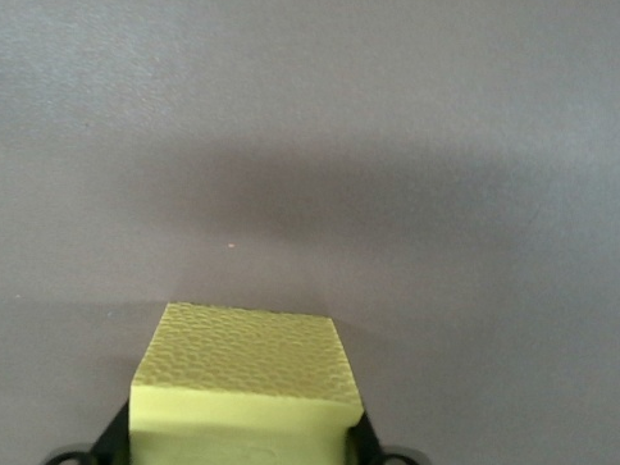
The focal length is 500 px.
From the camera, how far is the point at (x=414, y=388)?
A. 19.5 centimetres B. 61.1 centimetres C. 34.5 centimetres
A. 19.5 centimetres
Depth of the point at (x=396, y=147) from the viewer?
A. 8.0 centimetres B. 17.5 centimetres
B. 17.5 centimetres
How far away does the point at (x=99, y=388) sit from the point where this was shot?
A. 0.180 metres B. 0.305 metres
A. 0.180 metres
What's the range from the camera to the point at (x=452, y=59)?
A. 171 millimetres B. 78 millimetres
A. 171 millimetres
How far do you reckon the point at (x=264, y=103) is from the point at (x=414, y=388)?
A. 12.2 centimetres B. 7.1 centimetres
A. 12.2 centimetres
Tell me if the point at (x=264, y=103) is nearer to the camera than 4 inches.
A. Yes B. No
B. No
